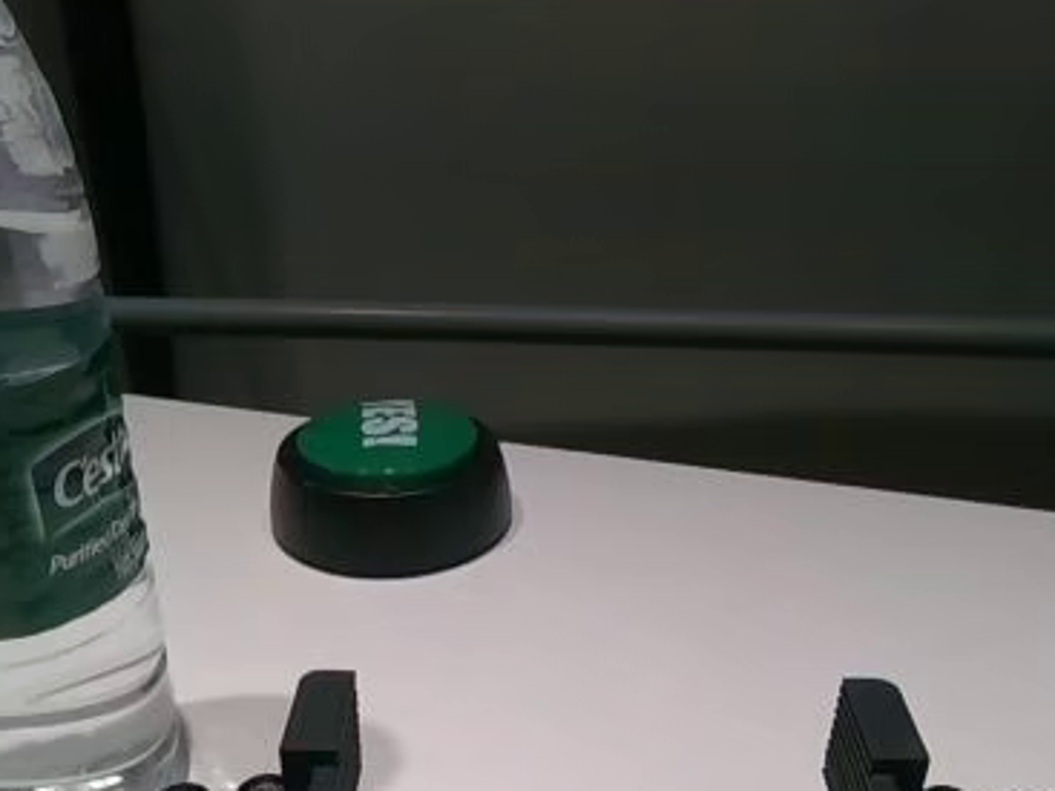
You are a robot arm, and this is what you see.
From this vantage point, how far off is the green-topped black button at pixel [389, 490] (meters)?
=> Its depth is about 0.371 meters.
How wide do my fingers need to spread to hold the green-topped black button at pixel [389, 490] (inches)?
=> I'd estimate 3.1 inches.
